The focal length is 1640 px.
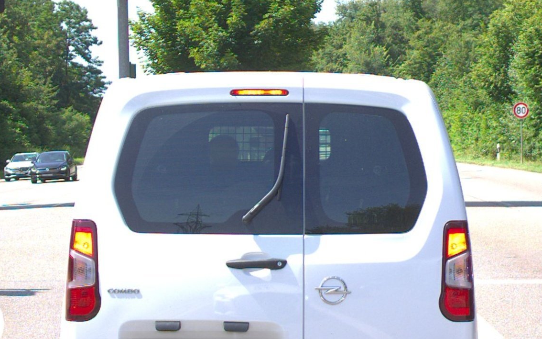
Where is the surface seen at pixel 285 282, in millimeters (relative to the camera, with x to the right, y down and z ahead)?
(56, 450, 6589)

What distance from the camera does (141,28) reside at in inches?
1653

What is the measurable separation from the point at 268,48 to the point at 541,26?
26.0 m

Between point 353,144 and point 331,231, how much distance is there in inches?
68.3

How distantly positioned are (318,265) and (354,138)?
158 cm

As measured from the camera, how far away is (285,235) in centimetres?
656

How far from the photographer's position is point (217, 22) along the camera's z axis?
48863 mm

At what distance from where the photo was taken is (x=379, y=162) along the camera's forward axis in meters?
6.62

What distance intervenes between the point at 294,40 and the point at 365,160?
42.2 metres

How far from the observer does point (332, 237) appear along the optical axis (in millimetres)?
6622

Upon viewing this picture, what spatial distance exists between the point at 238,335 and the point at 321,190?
671 mm

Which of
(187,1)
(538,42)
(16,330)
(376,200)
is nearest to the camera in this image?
(376,200)

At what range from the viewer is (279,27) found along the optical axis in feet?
157

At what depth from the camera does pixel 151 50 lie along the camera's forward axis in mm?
49797

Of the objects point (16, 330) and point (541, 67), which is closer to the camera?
point (16, 330)

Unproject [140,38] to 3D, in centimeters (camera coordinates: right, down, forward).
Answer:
(-333, -331, 4197)

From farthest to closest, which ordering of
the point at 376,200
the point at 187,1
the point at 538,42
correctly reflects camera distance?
the point at 538,42 > the point at 187,1 > the point at 376,200

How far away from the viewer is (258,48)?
4855 cm

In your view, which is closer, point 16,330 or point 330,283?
point 330,283

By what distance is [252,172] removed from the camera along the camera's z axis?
814 centimetres

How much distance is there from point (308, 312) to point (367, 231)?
41 centimetres

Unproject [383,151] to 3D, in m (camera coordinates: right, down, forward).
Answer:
(0.46, -0.08, 6.76)

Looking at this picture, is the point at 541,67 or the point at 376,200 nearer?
the point at 376,200
